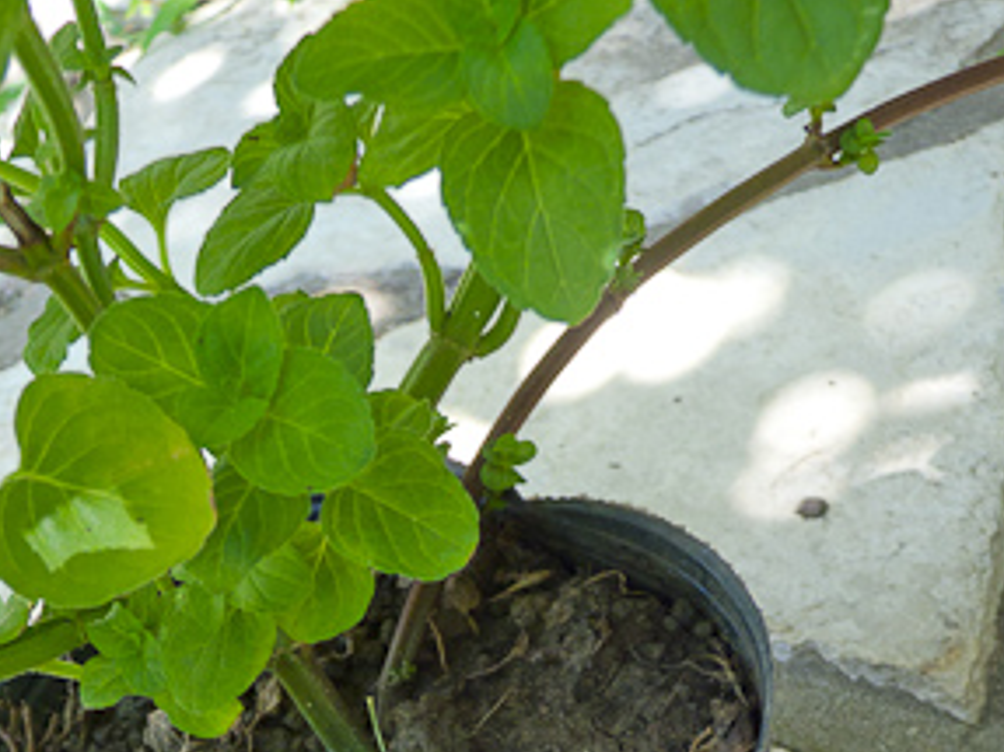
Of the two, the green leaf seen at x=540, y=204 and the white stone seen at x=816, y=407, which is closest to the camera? the green leaf
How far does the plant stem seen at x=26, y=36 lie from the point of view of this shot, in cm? 33.1 cm from the camera.
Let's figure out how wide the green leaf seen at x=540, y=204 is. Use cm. Best guess: 3.1 cm.
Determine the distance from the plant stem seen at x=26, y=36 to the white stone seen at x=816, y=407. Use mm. 361 mm or so.
